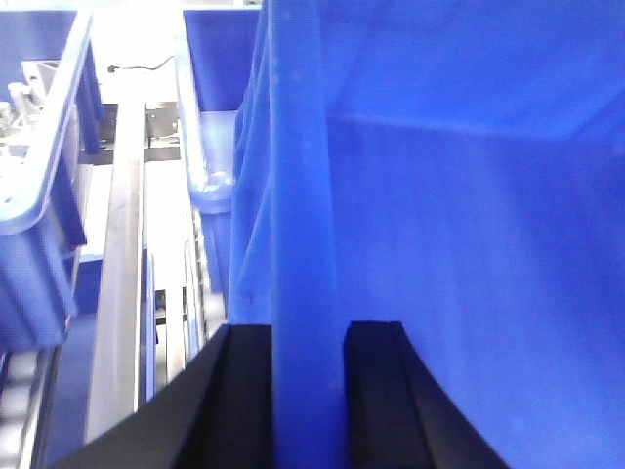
the pale metal rail at (119, 294) depth (from camera):
46.5 cm
depth reading for the spot at pixel (537, 418):
26.9 cm
viewer distance to the spot at pixel (245, 254):
26.2 cm
camera-to-spot at pixel (51, 117) distance:
39.8 cm
estimated 3D distance, the spot at pixel (251, 409) to the pale metal rail at (119, 294):
41.9 cm
the spot at pixel (139, 205) depth value:
56.9 cm
